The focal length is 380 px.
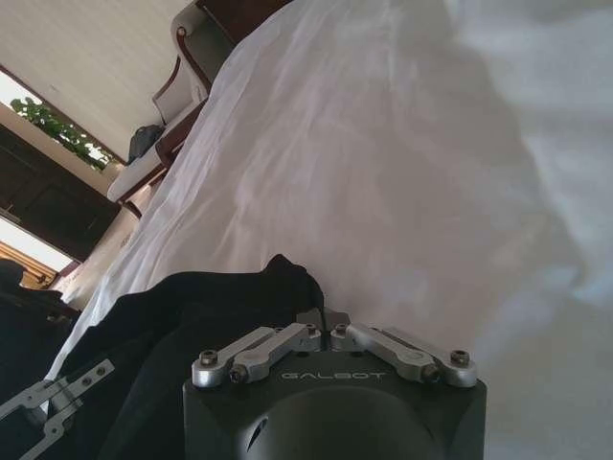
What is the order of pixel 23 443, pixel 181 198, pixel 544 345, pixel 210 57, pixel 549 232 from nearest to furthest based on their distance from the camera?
1. pixel 544 345
2. pixel 549 232
3. pixel 23 443
4. pixel 181 198
5. pixel 210 57

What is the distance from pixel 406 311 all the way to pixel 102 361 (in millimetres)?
205

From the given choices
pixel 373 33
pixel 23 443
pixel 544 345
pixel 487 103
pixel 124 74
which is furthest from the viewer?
pixel 124 74

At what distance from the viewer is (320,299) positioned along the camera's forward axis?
0.237 m

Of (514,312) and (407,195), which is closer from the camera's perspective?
(514,312)

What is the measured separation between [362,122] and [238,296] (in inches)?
7.47

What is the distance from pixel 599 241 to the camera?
16.0 cm

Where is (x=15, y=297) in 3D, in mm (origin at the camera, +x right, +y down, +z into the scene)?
(-2075, 469, 2692)

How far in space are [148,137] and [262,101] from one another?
122.67 inches

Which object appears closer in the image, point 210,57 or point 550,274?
point 550,274

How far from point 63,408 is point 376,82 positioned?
0.366 m

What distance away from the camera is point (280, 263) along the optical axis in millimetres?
278

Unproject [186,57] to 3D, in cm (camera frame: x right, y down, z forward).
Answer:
(-78.7, -118.8, 253.0)

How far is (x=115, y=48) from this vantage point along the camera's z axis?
3.294m

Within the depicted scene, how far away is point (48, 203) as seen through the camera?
419.8 centimetres

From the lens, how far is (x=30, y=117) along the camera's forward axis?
418.5 cm

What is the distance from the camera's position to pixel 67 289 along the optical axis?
3.969m

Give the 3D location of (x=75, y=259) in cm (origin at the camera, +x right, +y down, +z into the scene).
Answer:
(-257.9, 29.9, 423.0)

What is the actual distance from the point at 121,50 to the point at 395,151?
3788mm

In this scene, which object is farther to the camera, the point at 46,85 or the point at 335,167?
the point at 46,85

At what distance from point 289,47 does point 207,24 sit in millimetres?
2323

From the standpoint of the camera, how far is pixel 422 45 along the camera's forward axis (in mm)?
353

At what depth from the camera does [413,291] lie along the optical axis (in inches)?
7.98
